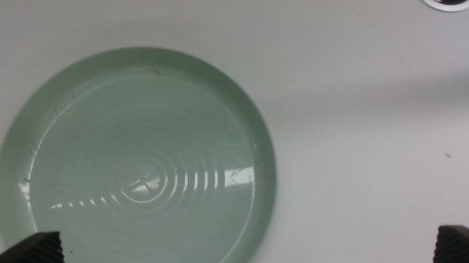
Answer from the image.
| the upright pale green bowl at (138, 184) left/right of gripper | Left. |
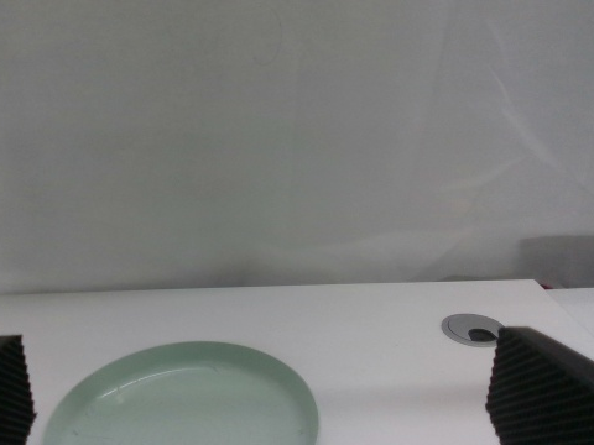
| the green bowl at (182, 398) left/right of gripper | Left. |
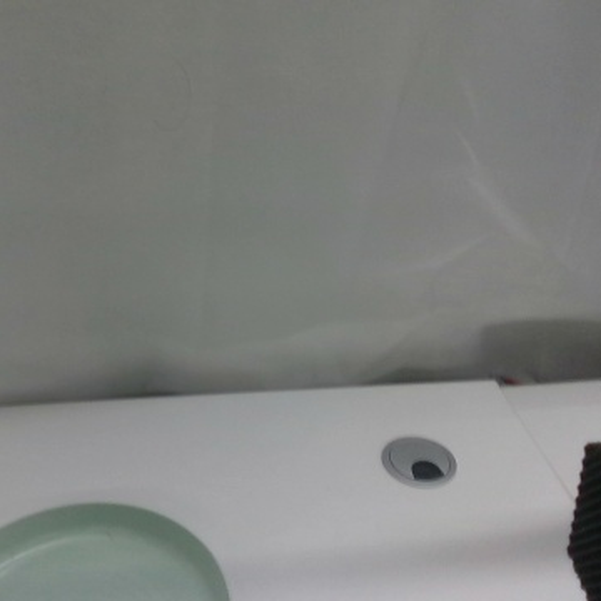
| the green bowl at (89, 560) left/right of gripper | Left. |
